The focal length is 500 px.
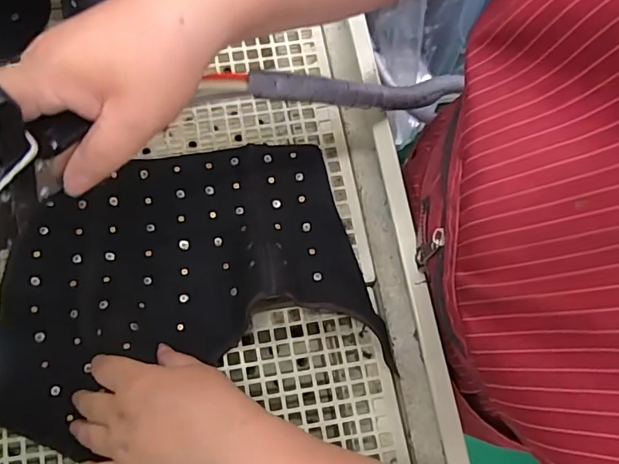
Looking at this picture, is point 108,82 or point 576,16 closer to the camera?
point 576,16

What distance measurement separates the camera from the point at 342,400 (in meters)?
0.388

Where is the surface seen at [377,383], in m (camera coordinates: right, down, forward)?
(0.053, 0.122, 0.396)

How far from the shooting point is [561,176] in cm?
21.9

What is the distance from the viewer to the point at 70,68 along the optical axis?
22.2 centimetres

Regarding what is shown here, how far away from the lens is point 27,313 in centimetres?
37.7

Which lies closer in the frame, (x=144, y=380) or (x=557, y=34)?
(x=557, y=34)

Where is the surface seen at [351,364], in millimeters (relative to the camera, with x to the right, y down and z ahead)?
(33, 108, 398)

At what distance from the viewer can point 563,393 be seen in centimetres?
20.4

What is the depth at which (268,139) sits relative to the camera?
45.1 cm

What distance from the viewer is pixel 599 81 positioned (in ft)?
0.673

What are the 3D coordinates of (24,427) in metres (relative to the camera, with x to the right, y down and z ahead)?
(-0.219, 0.150, 0.353)

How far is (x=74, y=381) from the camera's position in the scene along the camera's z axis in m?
0.366

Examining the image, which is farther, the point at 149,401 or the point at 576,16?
the point at 149,401

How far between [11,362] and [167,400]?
0.564 ft

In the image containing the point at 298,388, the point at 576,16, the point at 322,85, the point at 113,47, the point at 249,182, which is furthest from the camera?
the point at 249,182

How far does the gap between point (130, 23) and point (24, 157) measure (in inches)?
3.09

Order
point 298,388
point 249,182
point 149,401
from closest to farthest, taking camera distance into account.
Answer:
point 149,401 < point 298,388 < point 249,182

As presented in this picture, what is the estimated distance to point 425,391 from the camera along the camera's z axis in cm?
39.5

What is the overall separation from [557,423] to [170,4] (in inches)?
9.77

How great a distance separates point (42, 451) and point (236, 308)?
18.3cm

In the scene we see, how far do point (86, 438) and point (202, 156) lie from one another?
24.3 cm
